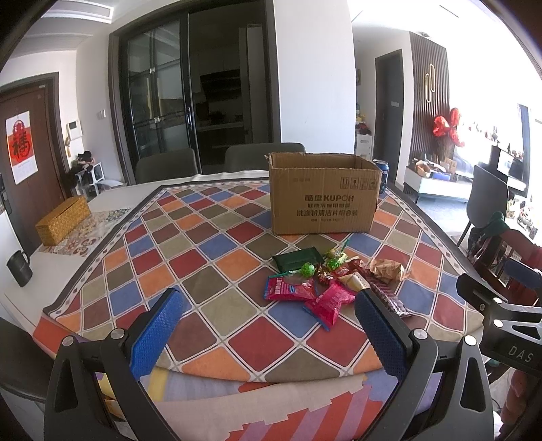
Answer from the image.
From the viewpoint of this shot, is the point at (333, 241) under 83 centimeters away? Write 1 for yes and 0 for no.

1

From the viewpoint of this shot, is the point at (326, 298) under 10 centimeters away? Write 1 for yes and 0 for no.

0

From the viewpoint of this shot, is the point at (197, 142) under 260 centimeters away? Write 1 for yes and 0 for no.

1

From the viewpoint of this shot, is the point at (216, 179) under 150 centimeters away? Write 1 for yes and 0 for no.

1

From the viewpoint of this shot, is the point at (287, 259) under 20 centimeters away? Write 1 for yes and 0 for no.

0

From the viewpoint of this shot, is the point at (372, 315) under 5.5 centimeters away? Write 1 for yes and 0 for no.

0

